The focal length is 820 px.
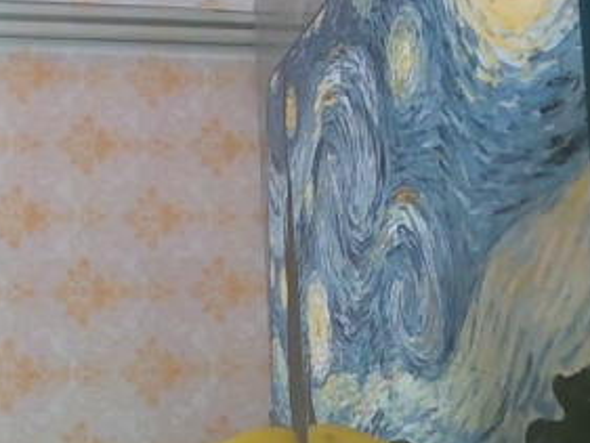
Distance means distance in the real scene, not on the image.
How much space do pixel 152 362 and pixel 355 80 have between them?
0.64 meters

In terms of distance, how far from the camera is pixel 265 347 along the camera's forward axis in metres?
0.77

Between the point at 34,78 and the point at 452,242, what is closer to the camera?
the point at 452,242

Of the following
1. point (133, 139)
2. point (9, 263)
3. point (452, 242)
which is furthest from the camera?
point (133, 139)

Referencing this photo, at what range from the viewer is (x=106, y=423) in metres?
0.73

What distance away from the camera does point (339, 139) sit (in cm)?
15.4

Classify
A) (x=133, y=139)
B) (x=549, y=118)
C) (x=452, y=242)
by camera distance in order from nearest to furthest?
(x=549, y=118) → (x=452, y=242) → (x=133, y=139)

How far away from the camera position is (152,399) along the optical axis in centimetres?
74.2

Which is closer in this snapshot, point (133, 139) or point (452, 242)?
point (452, 242)

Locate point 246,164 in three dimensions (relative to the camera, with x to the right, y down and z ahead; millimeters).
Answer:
(-47, -57, 809)

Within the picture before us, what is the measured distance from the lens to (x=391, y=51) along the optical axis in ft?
0.41

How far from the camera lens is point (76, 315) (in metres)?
0.75

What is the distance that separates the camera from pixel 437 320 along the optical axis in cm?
11.1

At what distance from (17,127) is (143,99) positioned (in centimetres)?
12.1

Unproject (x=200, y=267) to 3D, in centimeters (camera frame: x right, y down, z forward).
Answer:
(-8.8, 4.2, 77.7)

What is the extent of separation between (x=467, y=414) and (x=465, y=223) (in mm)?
24

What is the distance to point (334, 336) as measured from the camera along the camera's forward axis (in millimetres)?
162

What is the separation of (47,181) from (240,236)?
18.8 cm

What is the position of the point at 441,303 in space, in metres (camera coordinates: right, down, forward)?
(0.019, 0.011, 0.109)

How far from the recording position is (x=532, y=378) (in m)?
0.09

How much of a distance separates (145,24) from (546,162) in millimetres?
763

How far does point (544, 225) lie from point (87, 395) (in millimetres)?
699

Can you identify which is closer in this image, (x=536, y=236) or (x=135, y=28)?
(x=536, y=236)
